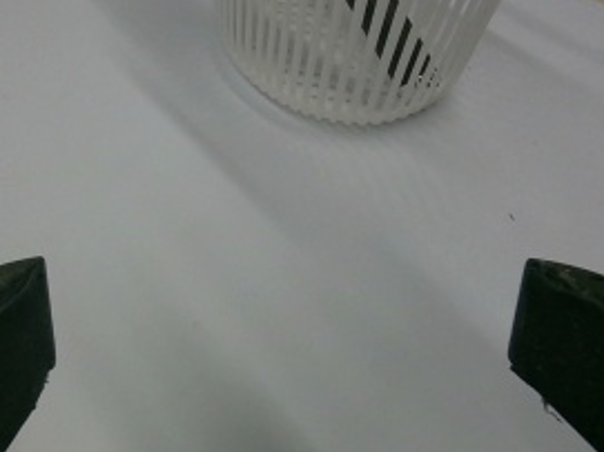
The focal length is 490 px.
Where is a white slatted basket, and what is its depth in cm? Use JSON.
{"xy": [351, 45], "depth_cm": 17.8}
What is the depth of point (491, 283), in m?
0.181
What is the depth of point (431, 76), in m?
0.206
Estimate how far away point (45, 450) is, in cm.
15.3
